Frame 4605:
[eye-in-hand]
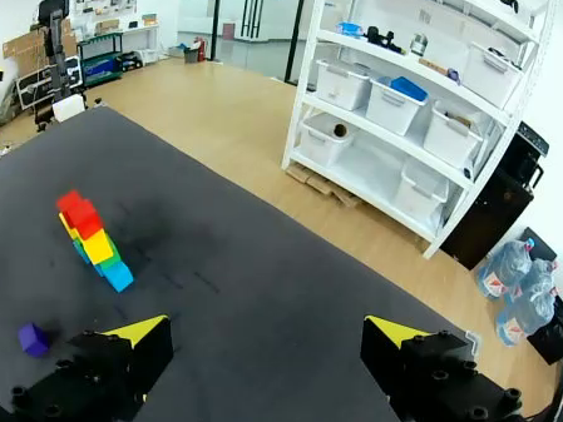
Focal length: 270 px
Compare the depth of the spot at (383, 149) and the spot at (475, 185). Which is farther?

Farther: the spot at (383, 149)

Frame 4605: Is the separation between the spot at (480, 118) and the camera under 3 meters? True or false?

true

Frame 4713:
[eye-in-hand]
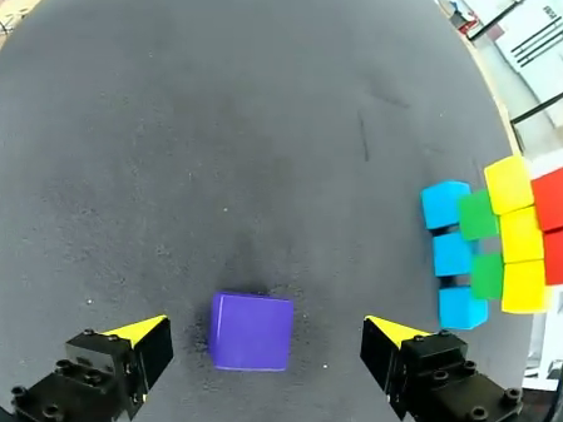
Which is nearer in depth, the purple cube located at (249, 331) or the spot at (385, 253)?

The purple cube located at (249, 331) is closer.

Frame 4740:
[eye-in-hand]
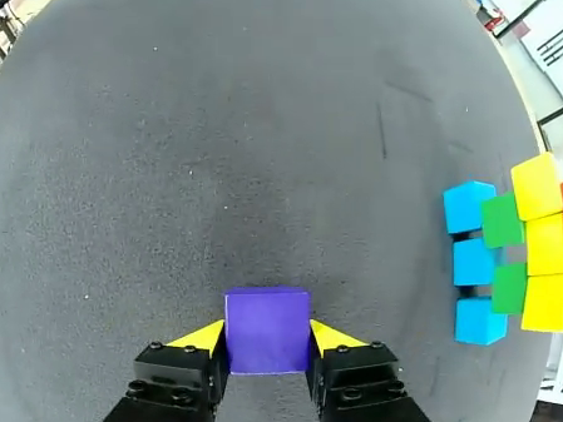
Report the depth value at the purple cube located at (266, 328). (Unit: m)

0.08 meters or so.

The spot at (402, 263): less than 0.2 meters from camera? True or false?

true

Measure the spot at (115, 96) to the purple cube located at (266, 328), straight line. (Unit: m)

Looks like 0.15 meters.

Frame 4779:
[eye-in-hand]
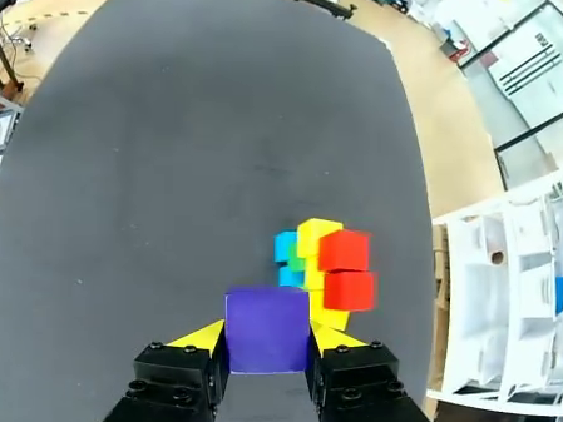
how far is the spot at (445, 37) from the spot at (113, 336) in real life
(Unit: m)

About 4.38 meters apart.

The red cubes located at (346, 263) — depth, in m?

The camera is 0.19 meters from the red cubes located at (346, 263).

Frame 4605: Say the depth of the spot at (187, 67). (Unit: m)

About 3.21 meters.

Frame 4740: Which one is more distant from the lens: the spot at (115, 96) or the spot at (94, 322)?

That's the spot at (115, 96).

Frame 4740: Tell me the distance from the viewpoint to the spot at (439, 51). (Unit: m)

About 0.20 meters from the camera.

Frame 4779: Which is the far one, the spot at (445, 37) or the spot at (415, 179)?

My answer is the spot at (445, 37).

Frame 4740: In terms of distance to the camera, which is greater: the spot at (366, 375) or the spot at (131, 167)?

It would be the spot at (131, 167).

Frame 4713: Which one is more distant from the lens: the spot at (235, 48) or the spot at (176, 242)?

The spot at (235, 48) is the farther one.

